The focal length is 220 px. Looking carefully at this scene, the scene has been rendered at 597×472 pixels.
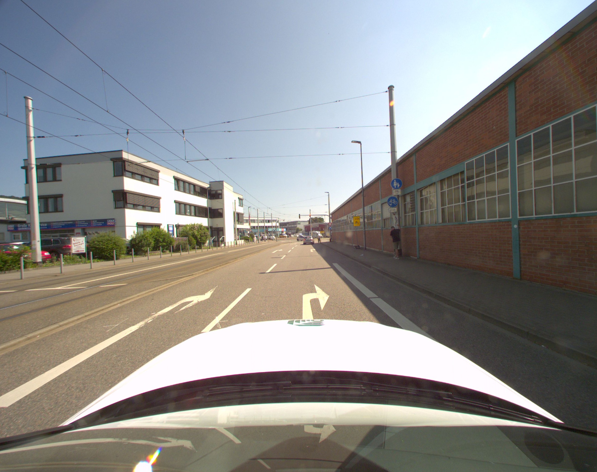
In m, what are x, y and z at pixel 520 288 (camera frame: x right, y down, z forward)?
(4.83, 1.18, 4.96)

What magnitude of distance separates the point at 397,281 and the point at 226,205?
4014cm

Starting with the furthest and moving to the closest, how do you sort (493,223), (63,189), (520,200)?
(63,189) → (493,223) → (520,200)

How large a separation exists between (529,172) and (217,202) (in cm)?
4170

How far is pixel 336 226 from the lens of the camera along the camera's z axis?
3868cm

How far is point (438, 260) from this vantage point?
9178 millimetres

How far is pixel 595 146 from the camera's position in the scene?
162 inches

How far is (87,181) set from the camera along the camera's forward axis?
2477 cm

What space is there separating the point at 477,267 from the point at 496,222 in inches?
61.8

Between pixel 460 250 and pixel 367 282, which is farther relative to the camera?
pixel 460 250

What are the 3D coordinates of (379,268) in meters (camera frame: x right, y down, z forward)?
(3.16, 1.37, 9.22)

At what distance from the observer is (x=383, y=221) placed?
15.8m

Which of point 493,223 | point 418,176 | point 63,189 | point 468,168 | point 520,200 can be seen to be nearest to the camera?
point 520,200

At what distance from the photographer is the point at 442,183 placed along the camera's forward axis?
356 inches

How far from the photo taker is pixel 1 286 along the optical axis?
26.9 feet

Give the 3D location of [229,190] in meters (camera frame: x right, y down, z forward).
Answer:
(-14.52, -8.74, 44.60)

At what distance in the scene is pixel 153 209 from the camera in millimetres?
30884

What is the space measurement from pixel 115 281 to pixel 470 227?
490 inches

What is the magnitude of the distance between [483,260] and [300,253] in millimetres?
14454

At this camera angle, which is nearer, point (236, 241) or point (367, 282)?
point (367, 282)

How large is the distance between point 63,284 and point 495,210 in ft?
48.8

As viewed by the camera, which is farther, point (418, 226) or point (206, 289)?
point (418, 226)

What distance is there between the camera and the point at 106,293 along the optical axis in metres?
6.17
